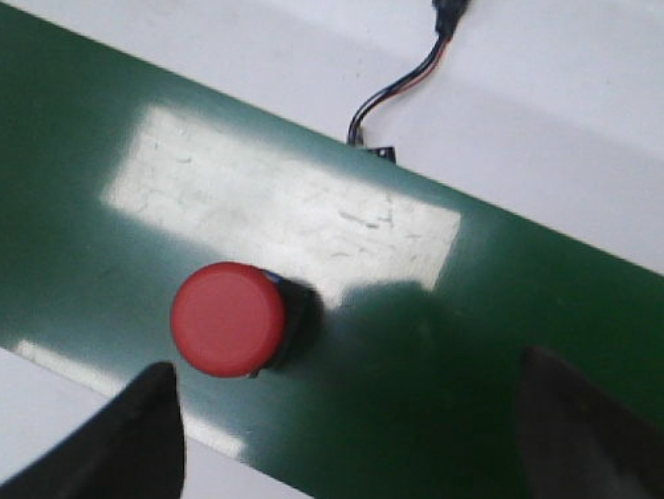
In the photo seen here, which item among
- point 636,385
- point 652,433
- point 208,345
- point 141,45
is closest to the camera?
point 652,433

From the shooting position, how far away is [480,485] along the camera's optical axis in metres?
0.273

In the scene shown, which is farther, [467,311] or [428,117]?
[428,117]

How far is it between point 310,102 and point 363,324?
0.143 meters

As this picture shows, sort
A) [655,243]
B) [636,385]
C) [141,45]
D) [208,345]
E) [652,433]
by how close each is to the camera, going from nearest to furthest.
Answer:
[652,433]
[208,345]
[636,385]
[655,243]
[141,45]

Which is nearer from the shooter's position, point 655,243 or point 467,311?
point 467,311

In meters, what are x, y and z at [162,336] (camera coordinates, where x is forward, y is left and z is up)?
(0.291, 0.075, -0.038)

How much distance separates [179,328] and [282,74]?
22.1 centimetres

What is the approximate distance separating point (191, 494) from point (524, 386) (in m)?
0.287

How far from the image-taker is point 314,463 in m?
0.280

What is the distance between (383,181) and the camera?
0.288 m

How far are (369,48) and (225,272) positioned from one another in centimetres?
22.5

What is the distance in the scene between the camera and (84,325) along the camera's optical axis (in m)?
0.295

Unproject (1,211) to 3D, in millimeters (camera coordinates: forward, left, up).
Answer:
(302, 151, 17)

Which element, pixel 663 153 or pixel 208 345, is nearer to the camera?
pixel 208 345

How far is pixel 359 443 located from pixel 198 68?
22.5cm

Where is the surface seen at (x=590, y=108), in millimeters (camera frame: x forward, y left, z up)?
(353, -141, 77)

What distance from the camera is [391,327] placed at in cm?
28.3

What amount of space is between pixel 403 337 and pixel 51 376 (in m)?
0.206

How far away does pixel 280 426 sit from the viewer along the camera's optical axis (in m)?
0.283

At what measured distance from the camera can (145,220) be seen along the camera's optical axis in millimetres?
297

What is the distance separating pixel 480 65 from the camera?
36.1 cm

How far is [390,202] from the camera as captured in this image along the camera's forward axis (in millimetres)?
287
